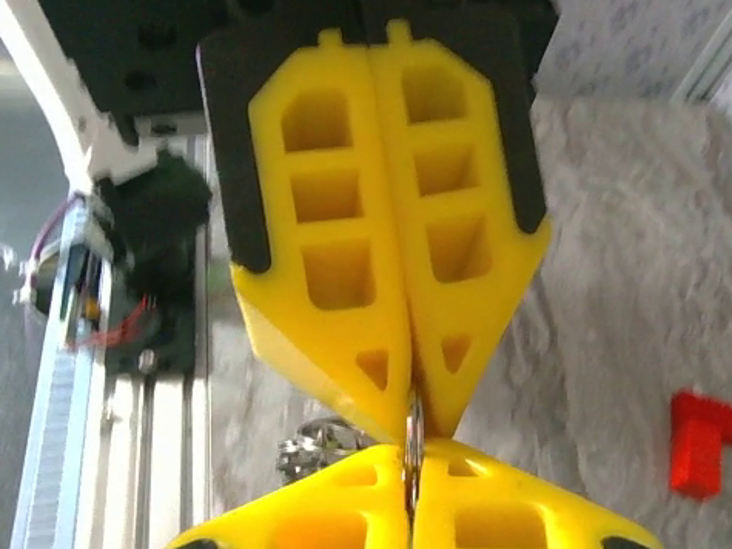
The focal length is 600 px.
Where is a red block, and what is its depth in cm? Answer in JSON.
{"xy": [706, 423], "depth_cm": 52.7}
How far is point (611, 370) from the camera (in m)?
0.577
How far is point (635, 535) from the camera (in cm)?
6.4
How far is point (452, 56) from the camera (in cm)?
9.8
